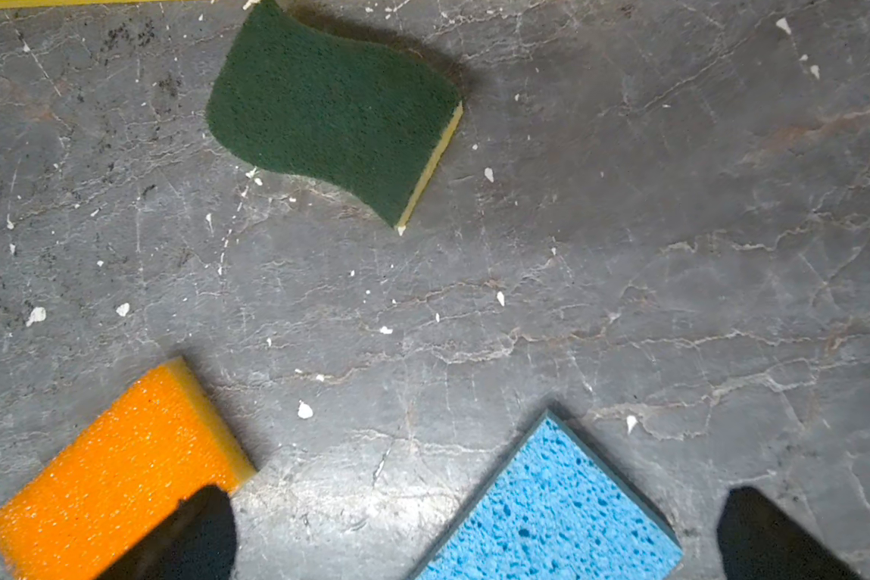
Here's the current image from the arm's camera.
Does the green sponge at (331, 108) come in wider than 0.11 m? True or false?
false
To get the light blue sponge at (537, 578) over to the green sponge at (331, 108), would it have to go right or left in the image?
left
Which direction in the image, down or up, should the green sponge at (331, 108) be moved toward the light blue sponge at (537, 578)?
down
